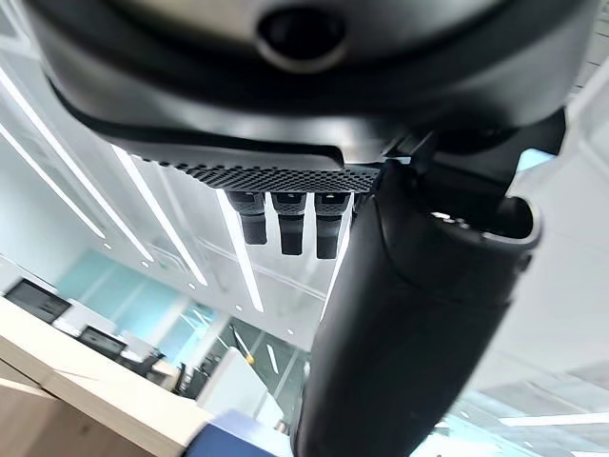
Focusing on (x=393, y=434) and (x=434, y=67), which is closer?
(x=434, y=67)

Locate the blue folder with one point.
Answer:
[237,440]

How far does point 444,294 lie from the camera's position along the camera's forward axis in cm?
6.3

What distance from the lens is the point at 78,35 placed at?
4.2 centimetres

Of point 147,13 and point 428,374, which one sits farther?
point 428,374

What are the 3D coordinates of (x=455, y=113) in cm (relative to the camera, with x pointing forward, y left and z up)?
(5.0, -2.4, 2.2)

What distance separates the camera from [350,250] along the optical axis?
7.6cm

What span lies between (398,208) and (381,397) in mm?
50

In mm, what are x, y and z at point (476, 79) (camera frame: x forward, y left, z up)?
(45, -24, 25)

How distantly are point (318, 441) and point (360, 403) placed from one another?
0.82 inches

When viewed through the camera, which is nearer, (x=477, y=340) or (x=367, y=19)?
(x=367, y=19)

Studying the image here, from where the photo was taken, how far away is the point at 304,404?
0.09 m

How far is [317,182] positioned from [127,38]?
0.06 m

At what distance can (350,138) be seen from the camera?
0.05 m

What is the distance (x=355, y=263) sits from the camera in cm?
7.3

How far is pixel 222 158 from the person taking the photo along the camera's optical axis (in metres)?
0.06

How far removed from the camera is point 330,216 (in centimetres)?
15.2

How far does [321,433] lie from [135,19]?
0.10 metres
